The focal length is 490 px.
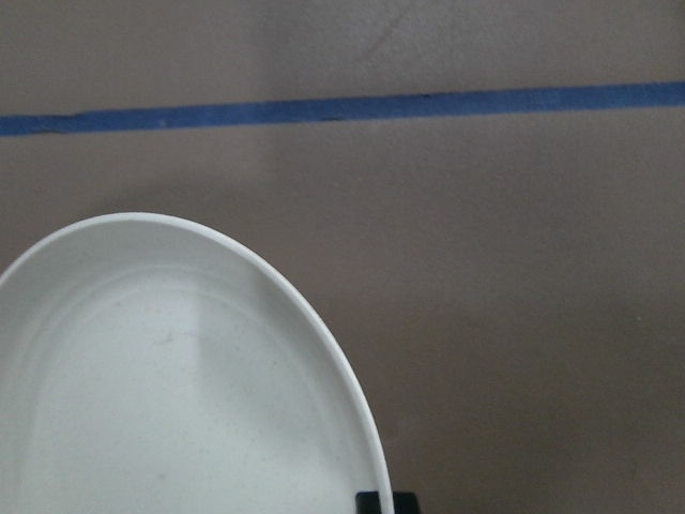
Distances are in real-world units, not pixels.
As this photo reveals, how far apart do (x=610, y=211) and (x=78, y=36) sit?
0.288 meters

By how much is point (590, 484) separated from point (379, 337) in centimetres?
11.5

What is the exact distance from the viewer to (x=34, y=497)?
0.214m

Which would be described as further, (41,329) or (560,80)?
(560,80)

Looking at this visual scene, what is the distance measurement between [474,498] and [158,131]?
9.42 inches

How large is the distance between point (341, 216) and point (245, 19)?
0.114 metres

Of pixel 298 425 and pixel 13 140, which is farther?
pixel 13 140

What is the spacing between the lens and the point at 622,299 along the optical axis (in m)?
0.224

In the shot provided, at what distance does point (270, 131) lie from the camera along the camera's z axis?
0.251 metres

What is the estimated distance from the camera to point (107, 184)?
260mm

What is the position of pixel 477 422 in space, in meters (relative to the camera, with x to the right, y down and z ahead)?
(0.062, 0.078, 0.230)

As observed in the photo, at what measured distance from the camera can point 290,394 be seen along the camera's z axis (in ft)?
0.637

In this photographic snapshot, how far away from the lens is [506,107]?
0.235m

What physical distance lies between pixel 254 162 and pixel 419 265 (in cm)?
9.7

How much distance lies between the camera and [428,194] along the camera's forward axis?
0.240 m

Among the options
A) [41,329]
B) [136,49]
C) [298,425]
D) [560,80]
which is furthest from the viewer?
[136,49]

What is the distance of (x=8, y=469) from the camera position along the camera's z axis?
214 millimetres

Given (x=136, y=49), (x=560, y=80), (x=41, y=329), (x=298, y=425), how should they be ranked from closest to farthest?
(x=298, y=425) → (x=41, y=329) → (x=560, y=80) → (x=136, y=49)

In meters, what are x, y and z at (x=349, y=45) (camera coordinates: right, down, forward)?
(0.003, -0.105, 0.247)

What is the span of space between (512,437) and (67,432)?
0.197 m

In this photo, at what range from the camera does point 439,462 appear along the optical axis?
23.1 centimetres

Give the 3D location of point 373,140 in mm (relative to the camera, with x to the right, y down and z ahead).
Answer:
(14, -56, 244)

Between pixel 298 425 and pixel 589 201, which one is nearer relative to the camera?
pixel 298 425
